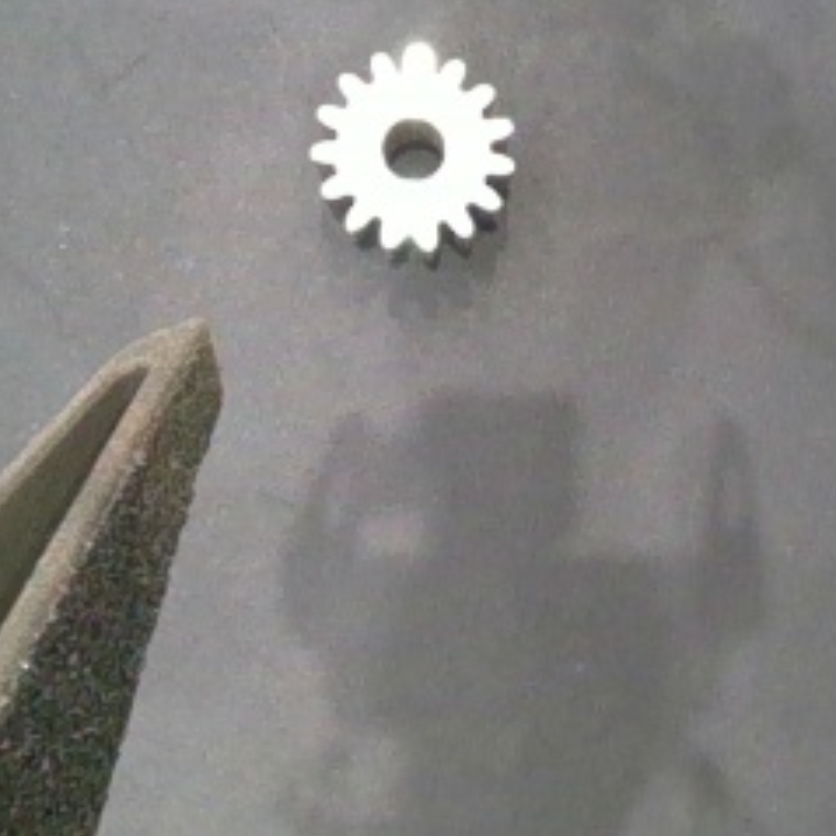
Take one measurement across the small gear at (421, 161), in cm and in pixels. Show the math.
True size ≈ 4.6 cm
Edge pixels: (341, 89), (479, 212)
Apparent size = √((479 - 341)² + (212 - 89)²) = 185 px
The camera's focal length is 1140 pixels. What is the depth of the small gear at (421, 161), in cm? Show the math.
Distance = focal length × true size / apparent size = 1140 × 4.6 / 185 = 28.3 cm
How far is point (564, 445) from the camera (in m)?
0.316
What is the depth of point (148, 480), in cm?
10.5
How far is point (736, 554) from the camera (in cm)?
32.2
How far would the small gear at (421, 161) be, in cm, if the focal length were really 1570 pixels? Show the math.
Distance = focal length × true size / apparent size = 1570 × 4.6 / 185 = 39.0 cm
